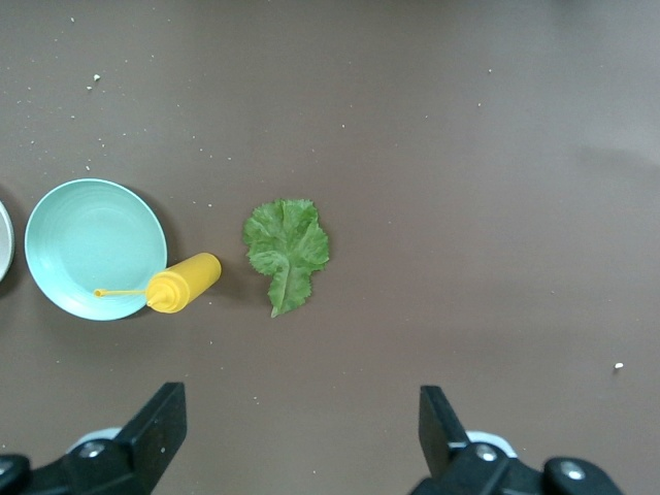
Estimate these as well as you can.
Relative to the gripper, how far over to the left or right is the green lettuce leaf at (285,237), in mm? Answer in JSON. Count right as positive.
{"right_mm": -52}

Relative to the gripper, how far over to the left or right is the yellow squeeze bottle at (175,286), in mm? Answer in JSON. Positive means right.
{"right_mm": -156}

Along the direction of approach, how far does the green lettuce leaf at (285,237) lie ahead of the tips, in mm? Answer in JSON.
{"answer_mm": 399}

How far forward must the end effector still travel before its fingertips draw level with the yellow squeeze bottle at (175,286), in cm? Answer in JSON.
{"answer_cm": 26.7}

